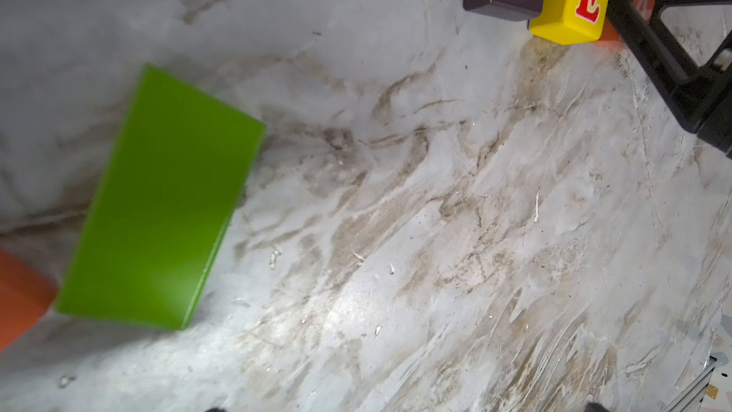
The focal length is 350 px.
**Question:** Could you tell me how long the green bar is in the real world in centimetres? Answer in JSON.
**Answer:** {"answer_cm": 5.9}

